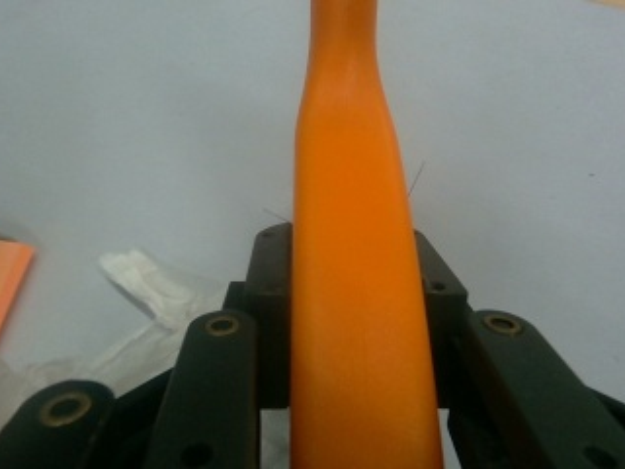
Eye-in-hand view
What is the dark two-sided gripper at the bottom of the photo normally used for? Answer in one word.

Grasping

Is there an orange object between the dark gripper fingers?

Yes, there is.

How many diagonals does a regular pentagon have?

Five diagonals

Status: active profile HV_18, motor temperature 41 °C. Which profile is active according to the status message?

HV_18

For this image, determine the depth of the orange handle at pixel 354,284. Tell me briefly.

Depth: 3.0 inches.

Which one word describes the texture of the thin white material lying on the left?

Crumpled

